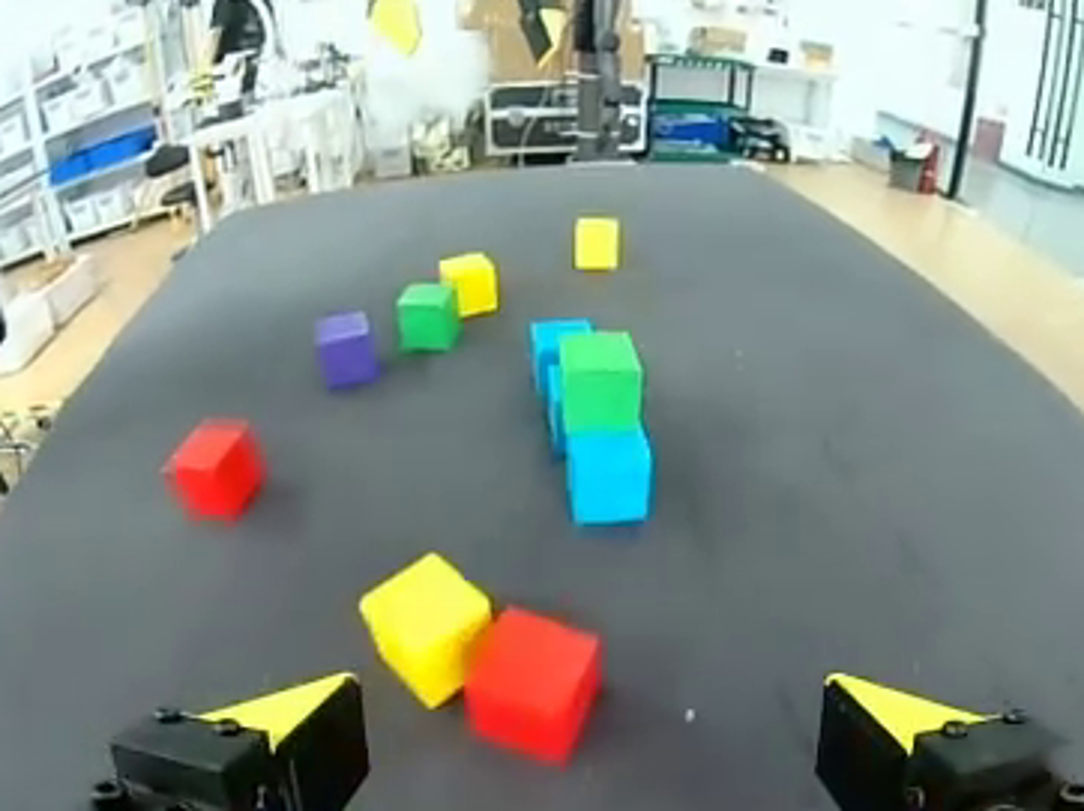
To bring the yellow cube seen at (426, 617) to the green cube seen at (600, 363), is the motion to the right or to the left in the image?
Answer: right
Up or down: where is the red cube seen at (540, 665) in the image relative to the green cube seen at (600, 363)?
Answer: down
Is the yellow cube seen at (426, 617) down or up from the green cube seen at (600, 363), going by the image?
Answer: down
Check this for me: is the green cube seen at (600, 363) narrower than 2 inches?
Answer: Yes.
